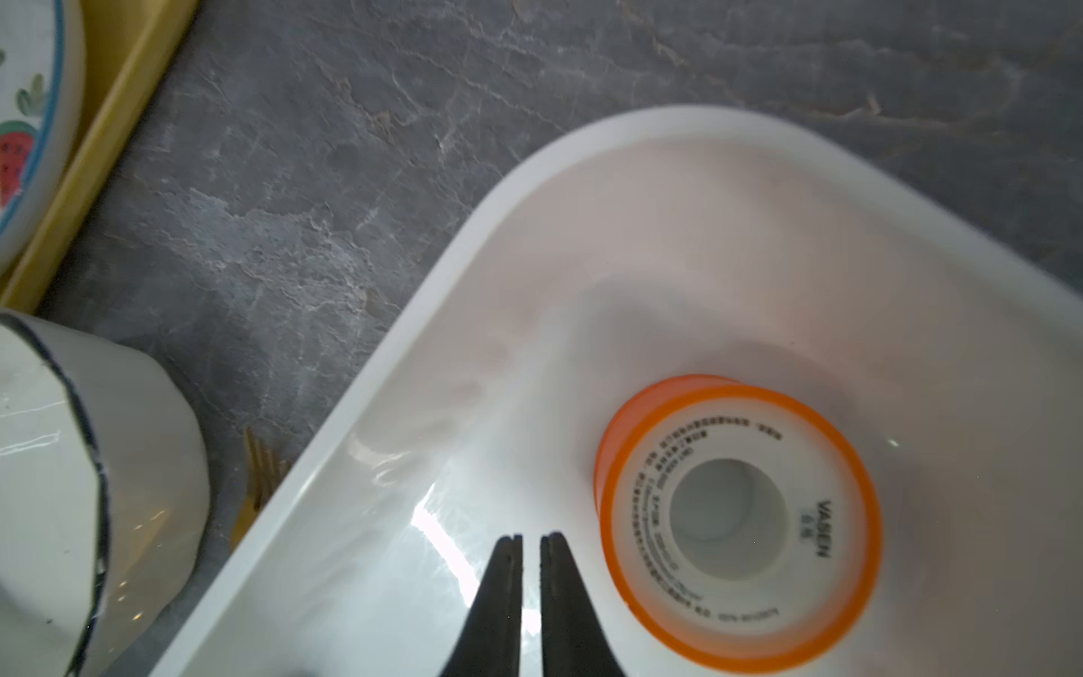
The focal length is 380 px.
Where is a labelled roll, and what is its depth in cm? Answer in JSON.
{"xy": [735, 495], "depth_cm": 11.8}
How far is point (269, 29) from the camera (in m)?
0.163
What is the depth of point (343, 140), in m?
0.155
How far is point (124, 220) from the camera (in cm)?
16.9
